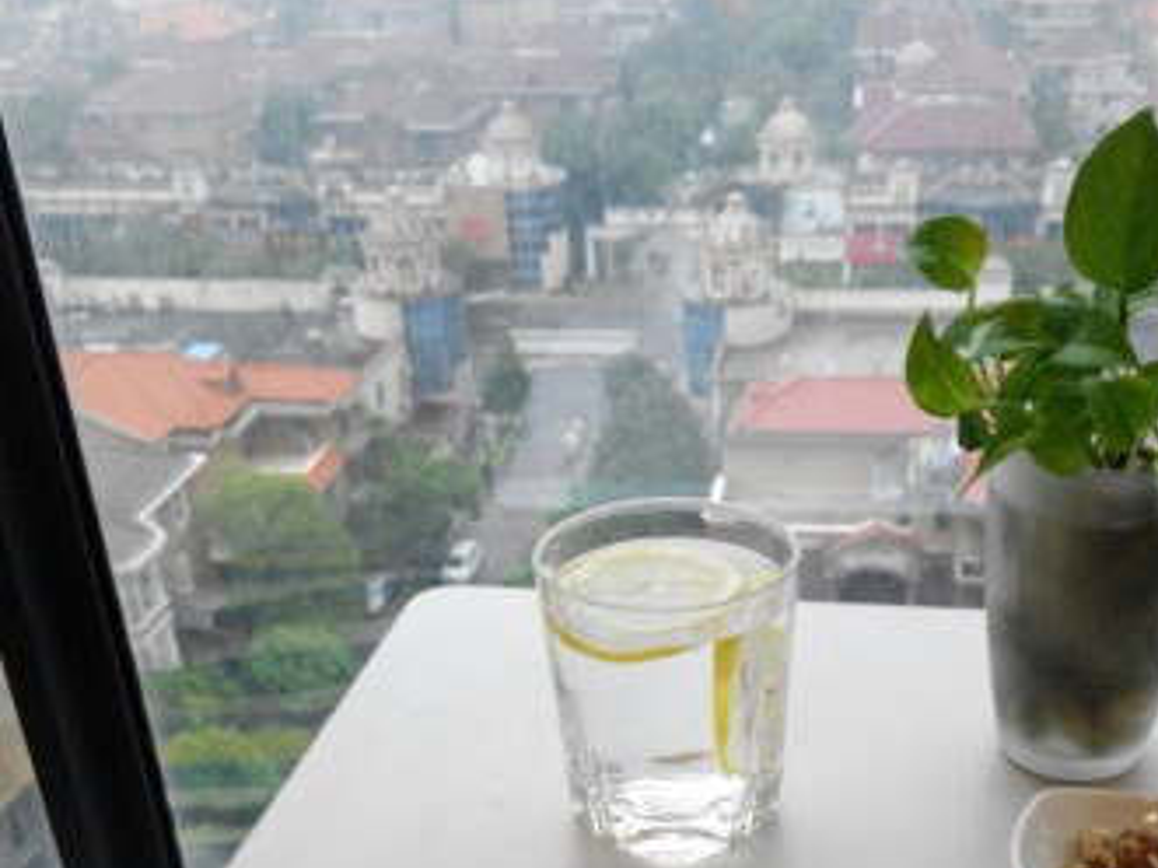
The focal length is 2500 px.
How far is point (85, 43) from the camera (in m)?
0.919
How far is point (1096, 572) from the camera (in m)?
0.695
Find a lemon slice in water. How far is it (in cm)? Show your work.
Pixel: (645, 596)
Endpoints: (551, 621), (750, 575)
Size in pixels = √((750 - 551)² + (621 - 575)²) = 204 px
Actual size ≈ 5.7 cm
Distance from the camera = focal length · actual size / size in pixels = 2500 · 5.7 / 204 = 69.9 cm
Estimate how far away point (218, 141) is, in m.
0.942
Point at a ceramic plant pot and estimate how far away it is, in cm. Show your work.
Pixel: (1100, 607)
Endpoints: (1040, 771), (1149, 474)
Size in pixels = √((1149 - 1040)² + (771 - 474)²) = 316 px
Actual size ≈ 9.0 cm
Distance from the camera = focal length · actual size / size in pixels = 2500 · 9.0 / 316 = 71.2 cm
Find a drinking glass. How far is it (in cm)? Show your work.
Pixel: (669, 670)
Endpoints: (662, 498), (680, 862)
Size in pixels = √((680 - 662)² + (862 - 498)²) = 364 px
Actual size ≈ 10.3 cm
Distance from the camera = focal length · actual size / size in pixels = 2500 · 10.3 / 364 = 70.7 cm
